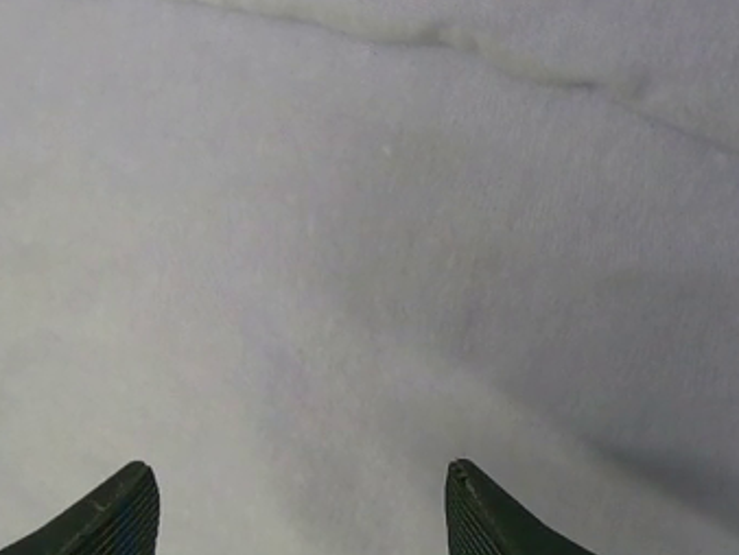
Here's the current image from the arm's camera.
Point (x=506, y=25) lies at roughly 0.153 m from the camera.
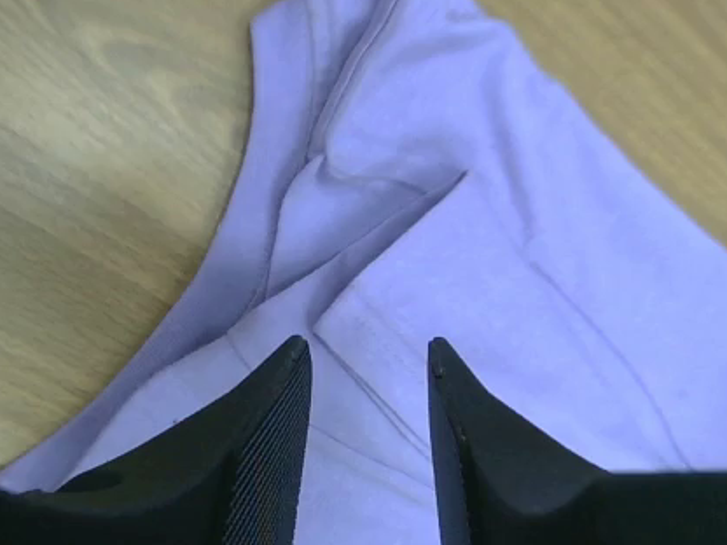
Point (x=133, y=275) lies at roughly 0.216 m from the camera.
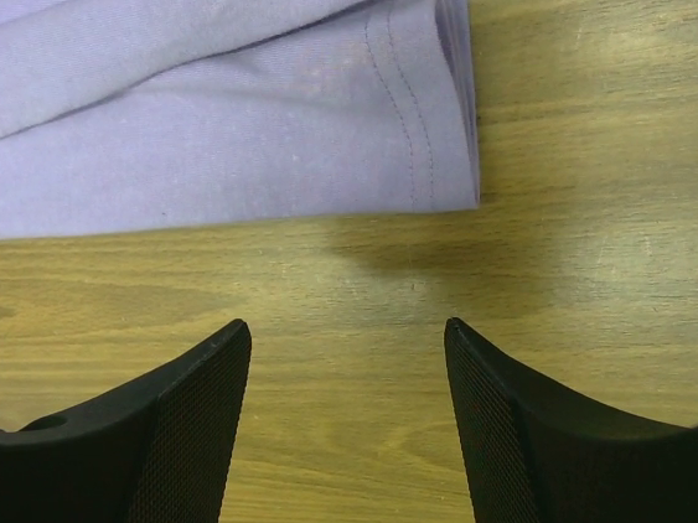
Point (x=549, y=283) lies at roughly 0.158 m from the camera.
